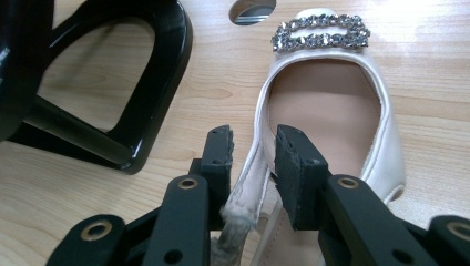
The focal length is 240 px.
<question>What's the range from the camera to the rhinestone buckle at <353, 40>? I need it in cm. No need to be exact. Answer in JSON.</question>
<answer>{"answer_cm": 13}</answer>
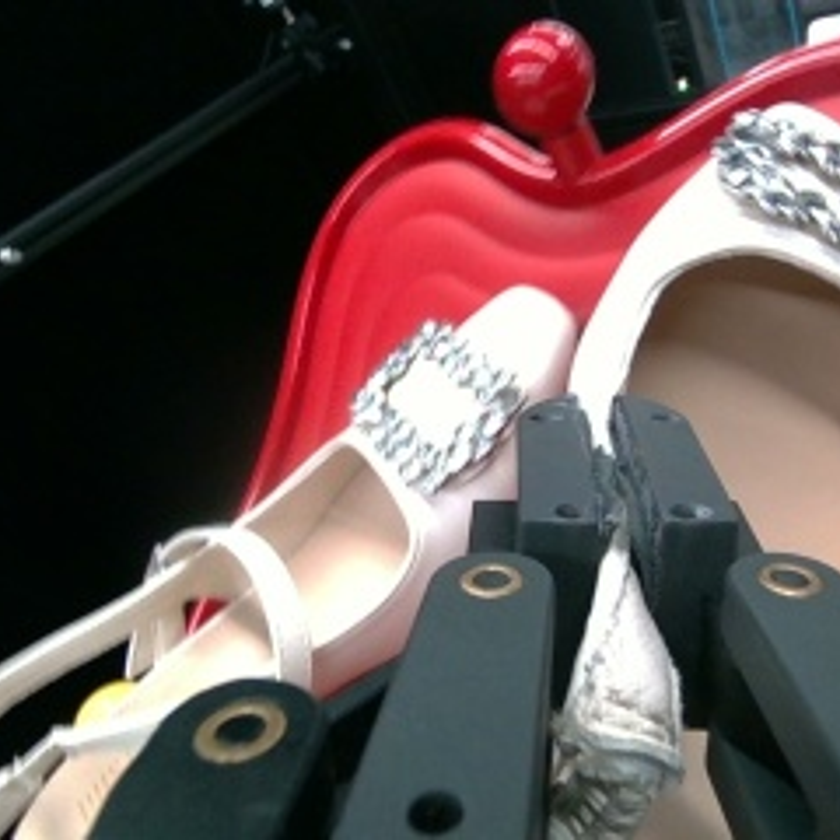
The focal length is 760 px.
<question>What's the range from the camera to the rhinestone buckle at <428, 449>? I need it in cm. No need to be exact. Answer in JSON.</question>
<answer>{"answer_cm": 21}</answer>
